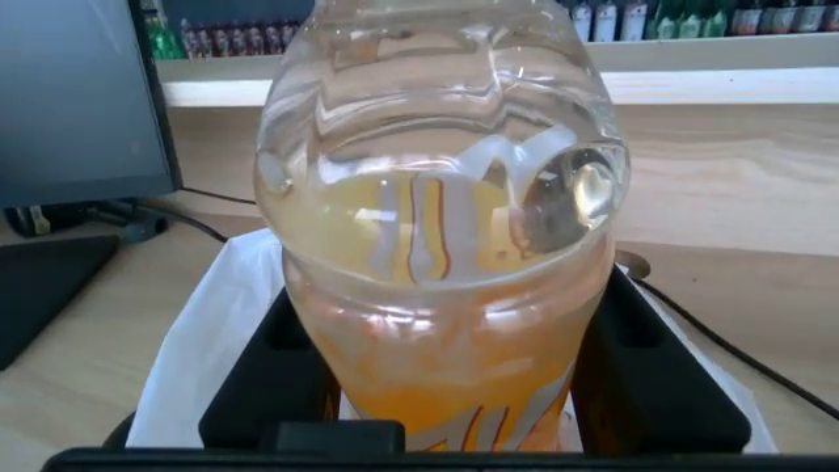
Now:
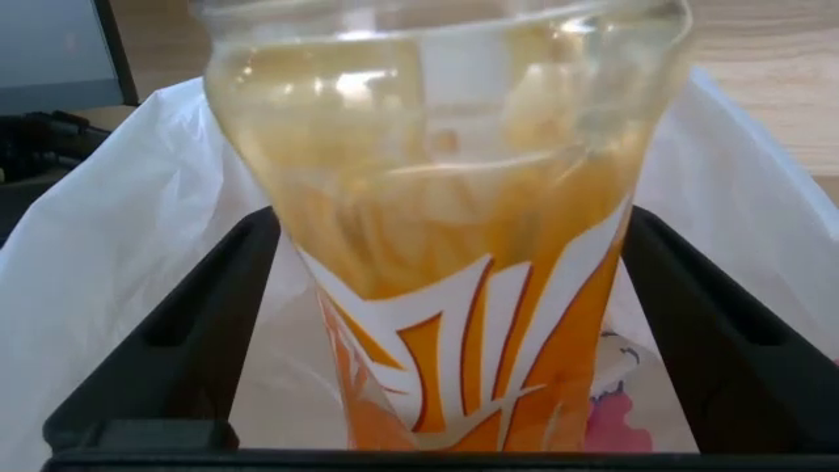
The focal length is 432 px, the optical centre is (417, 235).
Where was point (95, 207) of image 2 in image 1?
[193, 324]
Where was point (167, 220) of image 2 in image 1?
[233, 325]
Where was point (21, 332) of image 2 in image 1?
[158, 412]
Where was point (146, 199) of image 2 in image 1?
[222, 314]
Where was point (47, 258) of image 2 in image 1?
[169, 363]
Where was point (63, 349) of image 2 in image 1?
[177, 420]
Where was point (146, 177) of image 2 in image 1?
[222, 299]
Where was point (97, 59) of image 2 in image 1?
[155, 160]
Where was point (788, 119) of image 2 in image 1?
[715, 206]
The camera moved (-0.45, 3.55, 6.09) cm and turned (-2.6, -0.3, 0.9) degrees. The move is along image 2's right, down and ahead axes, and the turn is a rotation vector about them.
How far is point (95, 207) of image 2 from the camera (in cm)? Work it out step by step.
In image 1: (193, 324)
Lens distortion: small
Corrected for the turn = (193, 324) rotated by (2.6, 0.3, -0.9) degrees = (199, 307)
Shift in x = 199 − 95 = 104 px
Pixels from centre = 199 − 417 = -218 px
Depth = (focal length × move right − pixels from centre × move ahead) ÷ shift = (432 × (-0.45) − (-218) × 6.09) ÷ 104 = (-194.4 − (-1327.62)) ÷ 104 = 1133.22 ÷ 104 = 10.9 cm
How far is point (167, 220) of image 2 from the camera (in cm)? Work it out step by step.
In image 1: (233, 325)
Lens distortion: small
Corrected for the turn = (233, 325) rotated by (2.6, 0.3, -0.9) degrees = (238, 307)
Shift in y = 307 − 220 = 87 px
Pixels from centre = 307 − 235 = 72 px
Depth = (focal length × move down − pixels from centre × move ahead) ÷ shift = (432 × 3.55 − 72 × 6.09) ÷ 87 = (1533.6 − 438.48) ÷ 87 = 1095.12 ÷ 87 = 12.6 cm
